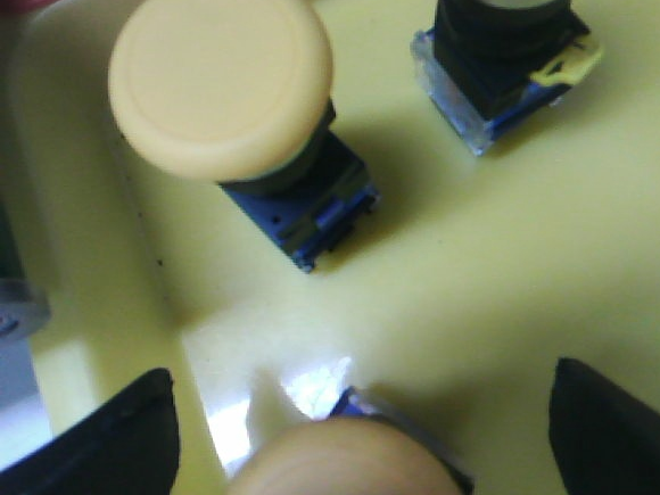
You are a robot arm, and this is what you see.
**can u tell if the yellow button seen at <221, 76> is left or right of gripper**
Left

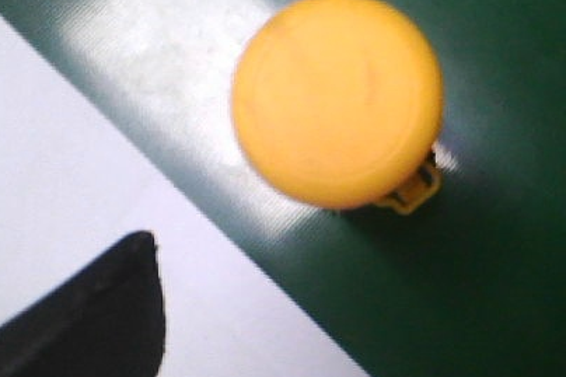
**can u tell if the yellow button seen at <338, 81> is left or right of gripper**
Left

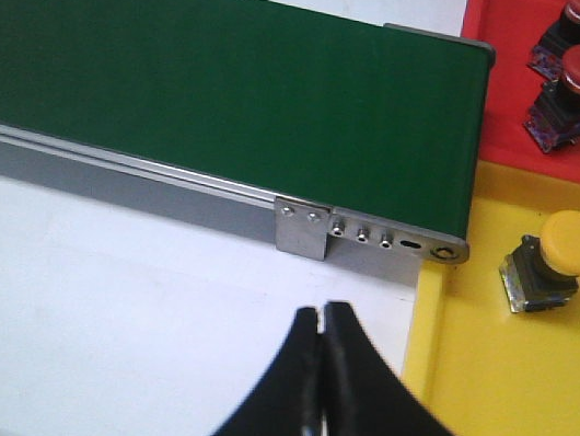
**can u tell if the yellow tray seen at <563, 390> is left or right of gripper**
Right

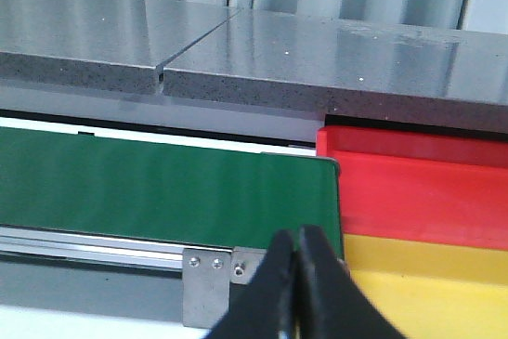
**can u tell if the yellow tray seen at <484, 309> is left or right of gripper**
Right

